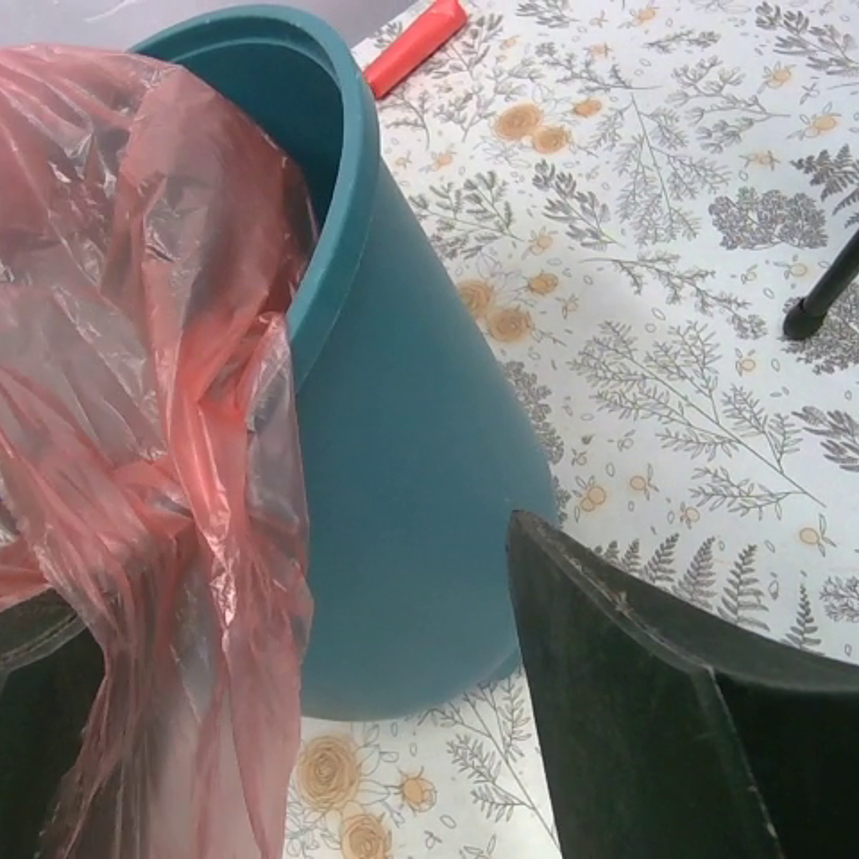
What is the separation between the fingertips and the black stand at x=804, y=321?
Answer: 35.8 cm
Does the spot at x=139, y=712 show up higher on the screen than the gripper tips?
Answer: no
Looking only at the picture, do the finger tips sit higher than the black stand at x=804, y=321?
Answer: no
